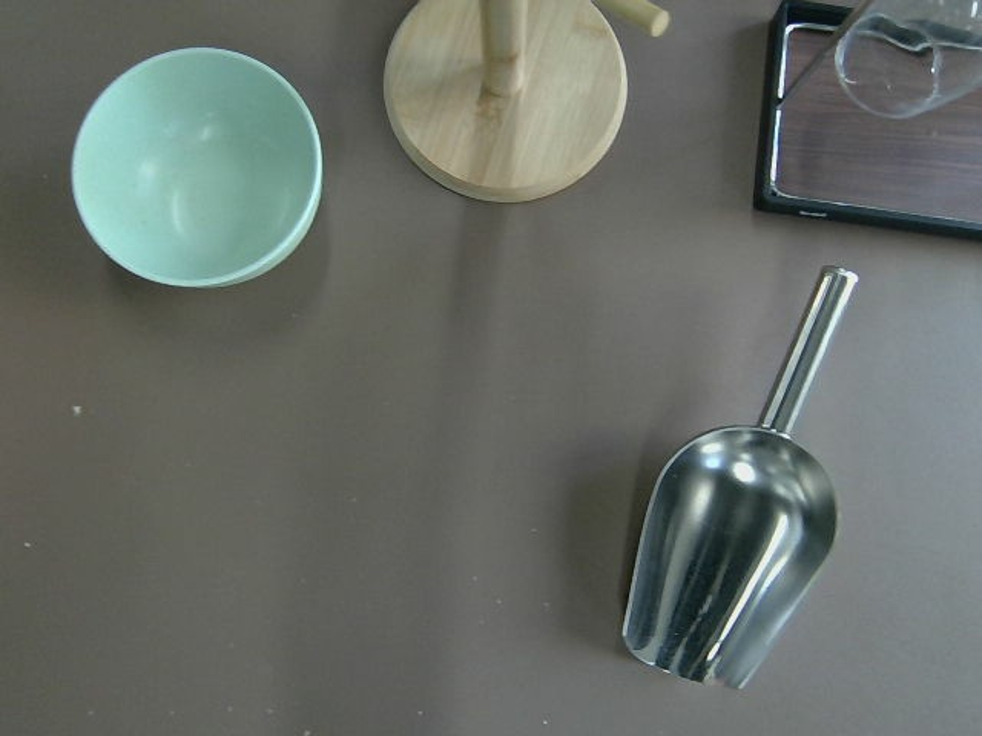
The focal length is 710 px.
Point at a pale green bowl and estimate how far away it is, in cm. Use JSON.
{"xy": [195, 161], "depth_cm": 42.4}
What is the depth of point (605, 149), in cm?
43.3
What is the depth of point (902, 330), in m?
0.425
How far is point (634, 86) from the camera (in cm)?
44.5
